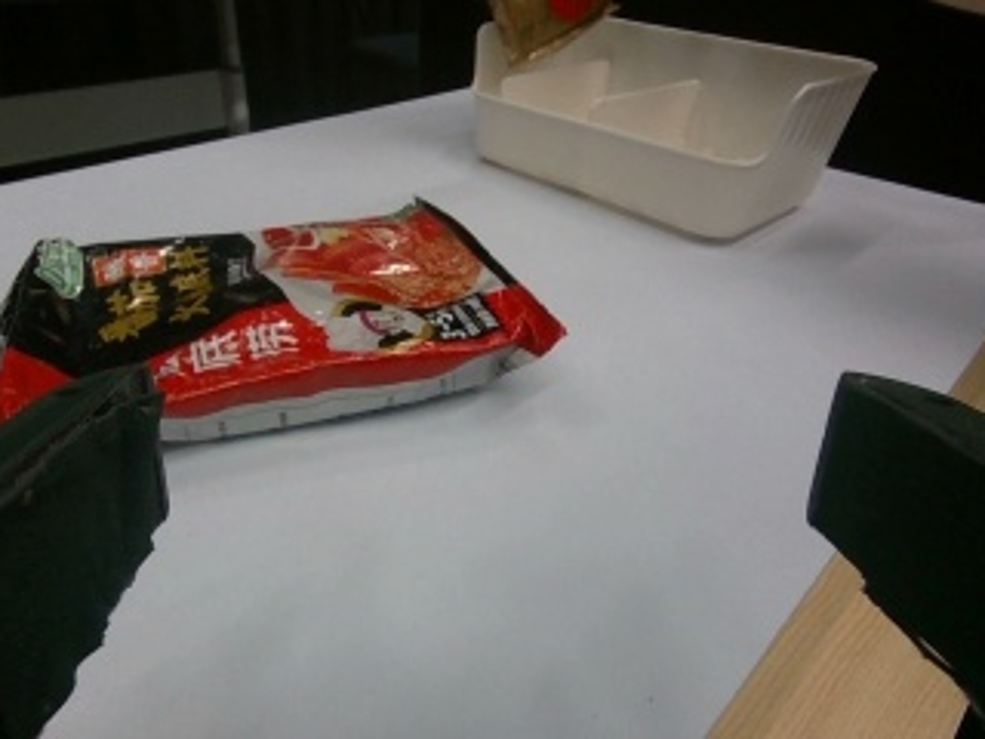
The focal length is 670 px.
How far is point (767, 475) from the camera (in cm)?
24.2
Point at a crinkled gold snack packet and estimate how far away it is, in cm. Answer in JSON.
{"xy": [540, 38], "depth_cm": 44.4}
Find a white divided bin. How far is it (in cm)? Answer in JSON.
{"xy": [675, 121], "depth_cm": 49.0}
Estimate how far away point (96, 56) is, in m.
1.807
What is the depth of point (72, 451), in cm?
6.4
